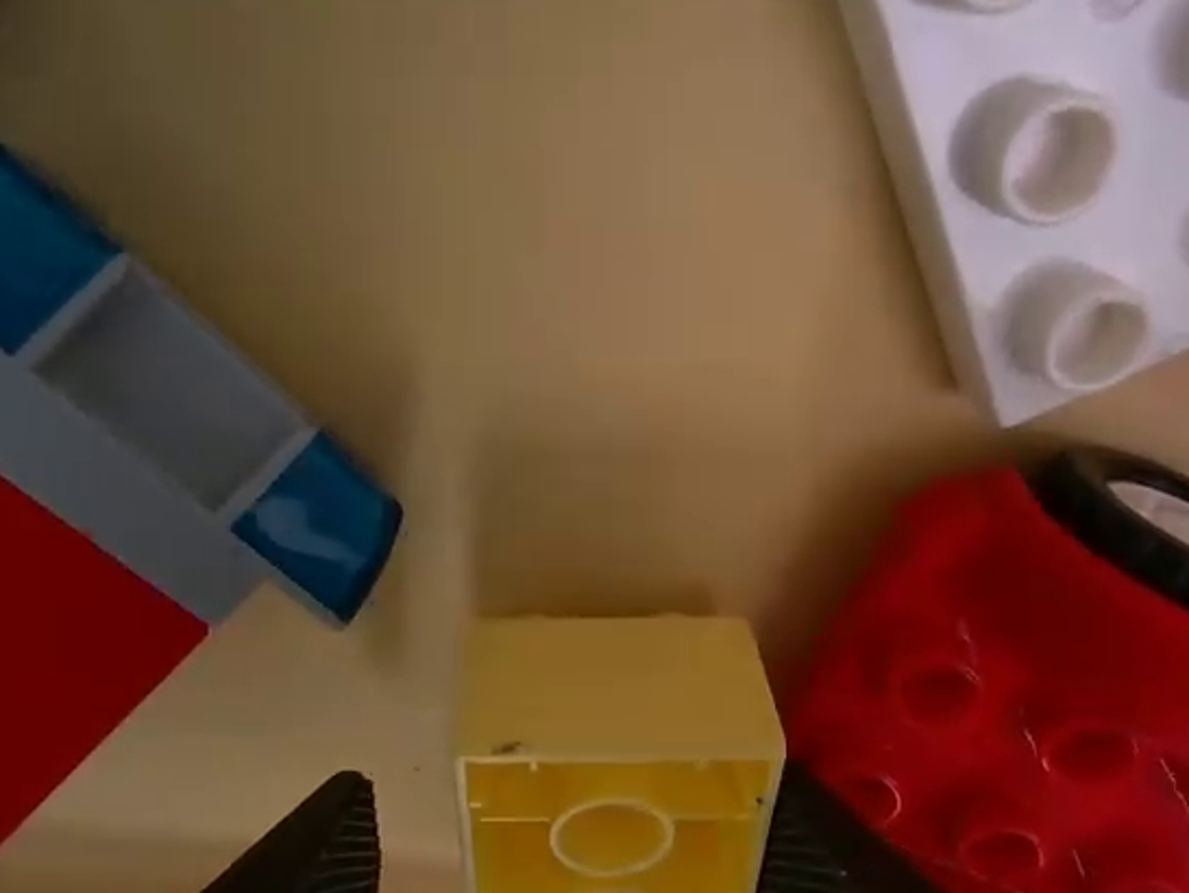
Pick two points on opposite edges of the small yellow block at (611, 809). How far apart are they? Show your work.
Physical size ≈ 3.1 cm
Edge pixels: (462, 808), (769, 812)
Apparent size = sqrt((769 - 462)^2 + (812 - 808)^2) = 307 px
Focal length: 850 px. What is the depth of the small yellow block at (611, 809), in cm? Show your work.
Depth = focal length * physical size / apparent size = 850 * 3.1 / 307 = 8.6 cm
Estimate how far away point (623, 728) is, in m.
0.081
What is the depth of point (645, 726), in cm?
8.2
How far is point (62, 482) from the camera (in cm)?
7.1
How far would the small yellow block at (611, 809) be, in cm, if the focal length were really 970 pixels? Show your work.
Depth = focal length * physical size / apparent size = 970 * 3.1 / 307 = 9.8 cm
